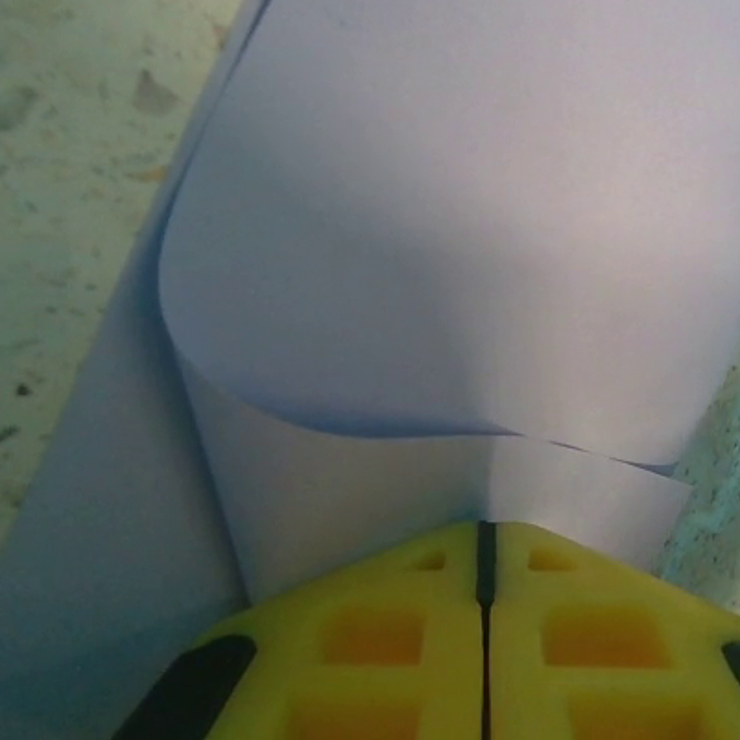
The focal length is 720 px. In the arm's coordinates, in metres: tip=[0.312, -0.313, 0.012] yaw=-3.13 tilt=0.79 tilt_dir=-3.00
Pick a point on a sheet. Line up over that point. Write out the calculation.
Sheet: pixel (569, 152)
Going straight down, the gripper lands at: (471, 551)
Gap right in the image ≈ 0.014 m
Gap up in the image ≈ 0.051 m
Image right, in the arm's axes = (cos(yaw), sin(yaw)) = (cos(-3.13), sin(-3.13)) = (-1.000, -0.012)
Image up, in the arm's axes = (-sin(yaw), cos(yaw)) = (0.012, -1.000)
Move = gap right × image right + gap up × image up = 0.014 × (-1.000, -0.012) + 0.051 × (0.012, -1.000) = (-0.013, -0.051) m
Target = tip + move = (0.312, -0.313) + (-0.013, -0.051) = (0.299, -0.364) m
Distance to move = √((-0.013)² + (-0.051)²) = 0.053 m
Lined up already (within 0.02 m)? 0.053 ≥ 0.02, so no
